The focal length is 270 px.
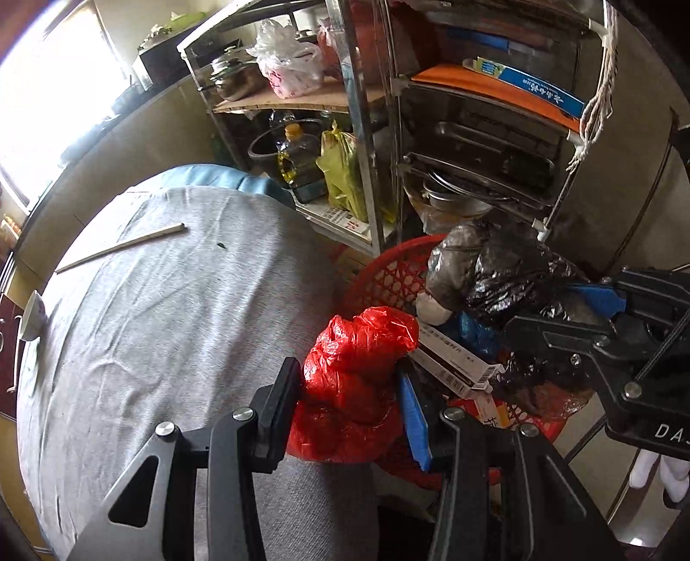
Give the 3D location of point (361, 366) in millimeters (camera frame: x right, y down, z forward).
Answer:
(7, 28, 106)

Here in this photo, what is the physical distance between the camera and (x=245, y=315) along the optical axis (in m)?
0.182

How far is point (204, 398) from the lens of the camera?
16.0 cm

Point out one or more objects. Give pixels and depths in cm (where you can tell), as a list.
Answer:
- black bag (509, 271): 10.7 cm
- metal shelf rack (474, 143): 47.8 cm
- red mesh basket (388, 276)
- oil bottle (296, 151): 67.2 cm
- grey cloth (172, 324): 20.1 cm
- crumpled red plastic bag (354, 375): 10.4 cm

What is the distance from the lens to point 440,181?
1.443 ft

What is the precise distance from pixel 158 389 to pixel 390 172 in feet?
1.911

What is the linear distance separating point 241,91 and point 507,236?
2.826 feet

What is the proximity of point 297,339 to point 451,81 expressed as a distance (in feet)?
1.400

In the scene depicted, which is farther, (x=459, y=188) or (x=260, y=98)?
(x=260, y=98)

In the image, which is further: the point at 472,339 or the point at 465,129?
the point at 465,129

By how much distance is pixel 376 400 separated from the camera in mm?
104

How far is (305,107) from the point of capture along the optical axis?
0.441m

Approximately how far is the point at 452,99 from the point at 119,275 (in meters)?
0.913

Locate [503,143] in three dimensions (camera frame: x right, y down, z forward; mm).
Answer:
(355, -340, 439)

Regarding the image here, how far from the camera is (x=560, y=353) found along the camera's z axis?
79 millimetres

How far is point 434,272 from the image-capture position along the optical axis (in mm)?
128

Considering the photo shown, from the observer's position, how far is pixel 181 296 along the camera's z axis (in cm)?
21.4

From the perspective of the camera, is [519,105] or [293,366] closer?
[293,366]
